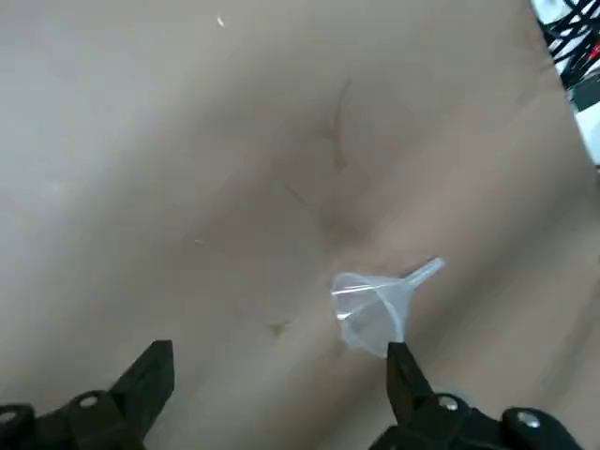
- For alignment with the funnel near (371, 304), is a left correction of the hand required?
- No.
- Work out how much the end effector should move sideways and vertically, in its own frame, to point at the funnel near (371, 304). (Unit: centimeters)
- 8.1 centimeters right, 6.1 centimeters down.
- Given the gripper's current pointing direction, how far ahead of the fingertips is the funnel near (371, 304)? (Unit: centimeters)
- 23.7 centimeters.
